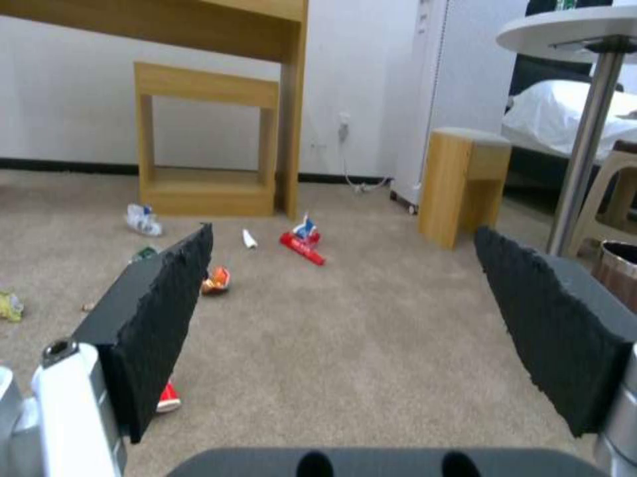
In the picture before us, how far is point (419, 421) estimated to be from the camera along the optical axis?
2.193ft

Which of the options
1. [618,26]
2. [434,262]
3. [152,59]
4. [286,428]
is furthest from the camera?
[152,59]

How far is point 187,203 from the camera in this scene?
140.7 cm

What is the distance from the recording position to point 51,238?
1108 mm

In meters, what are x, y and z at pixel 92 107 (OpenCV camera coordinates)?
(-1.244, -0.531, 1.716)

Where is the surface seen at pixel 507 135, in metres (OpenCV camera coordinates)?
(1.486, -0.608, 2.512)

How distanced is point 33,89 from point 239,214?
120.3cm

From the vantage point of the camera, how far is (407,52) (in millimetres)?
2206

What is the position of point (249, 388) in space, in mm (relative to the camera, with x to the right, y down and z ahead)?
(-152, 244, 681)

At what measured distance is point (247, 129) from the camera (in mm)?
1990

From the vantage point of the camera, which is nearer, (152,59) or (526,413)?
(526,413)

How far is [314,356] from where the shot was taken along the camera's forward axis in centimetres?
79.0

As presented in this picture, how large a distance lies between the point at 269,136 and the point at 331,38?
2.831 ft

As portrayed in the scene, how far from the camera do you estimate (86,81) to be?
1.68 meters

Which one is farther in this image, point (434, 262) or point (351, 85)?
point (351, 85)

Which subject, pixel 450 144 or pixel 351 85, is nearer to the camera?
pixel 450 144

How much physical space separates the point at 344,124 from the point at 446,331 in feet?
4.89

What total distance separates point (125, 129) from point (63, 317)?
126.1 cm

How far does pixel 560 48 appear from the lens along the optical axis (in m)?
1.24

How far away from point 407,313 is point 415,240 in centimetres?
58.8

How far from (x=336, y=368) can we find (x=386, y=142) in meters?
1.79

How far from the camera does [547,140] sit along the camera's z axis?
2173 mm

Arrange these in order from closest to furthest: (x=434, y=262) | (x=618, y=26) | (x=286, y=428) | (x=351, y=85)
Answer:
(x=286, y=428) → (x=618, y=26) → (x=434, y=262) → (x=351, y=85)
